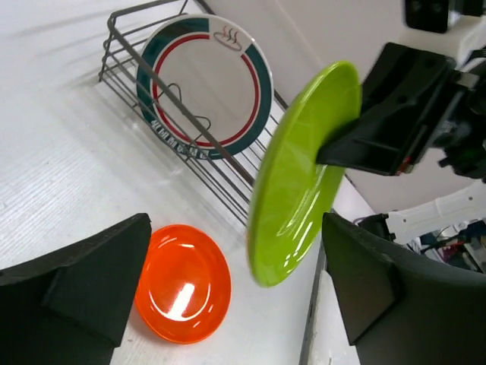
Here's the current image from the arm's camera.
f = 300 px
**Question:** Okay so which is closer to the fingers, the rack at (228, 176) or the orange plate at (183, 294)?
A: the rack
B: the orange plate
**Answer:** B

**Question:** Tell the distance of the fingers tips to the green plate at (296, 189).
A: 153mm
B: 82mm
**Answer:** B

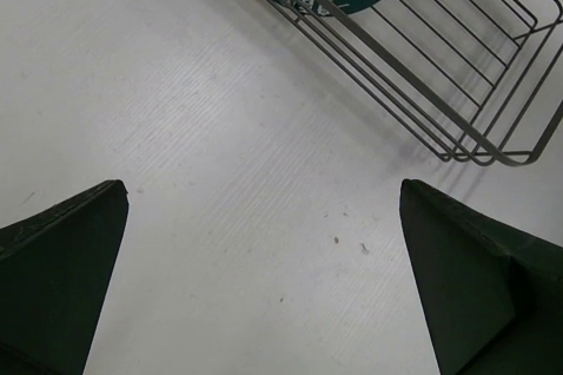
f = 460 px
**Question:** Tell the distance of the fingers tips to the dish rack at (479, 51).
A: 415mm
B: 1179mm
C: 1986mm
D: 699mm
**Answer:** A

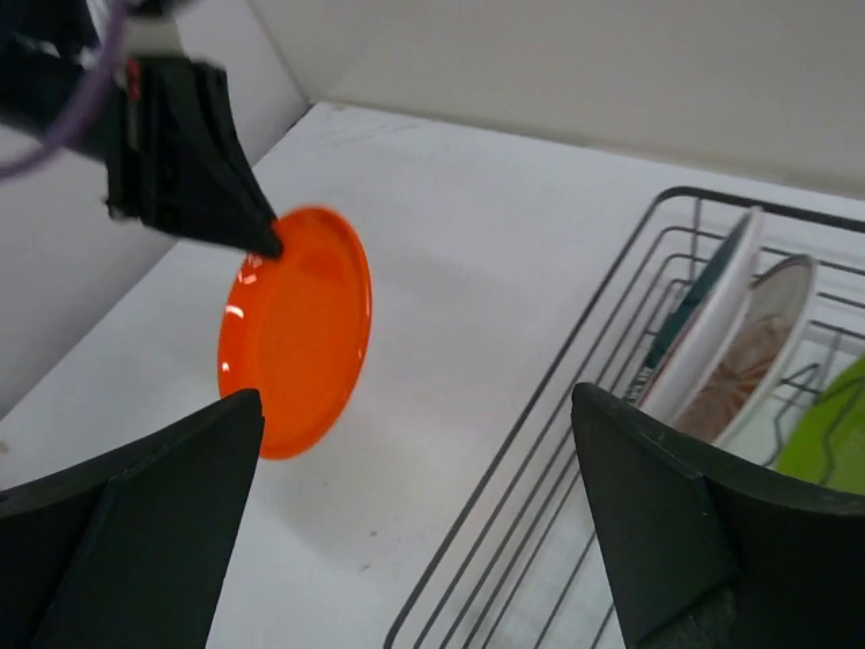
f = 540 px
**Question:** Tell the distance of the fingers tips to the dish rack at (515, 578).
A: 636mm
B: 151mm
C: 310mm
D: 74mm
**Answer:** C

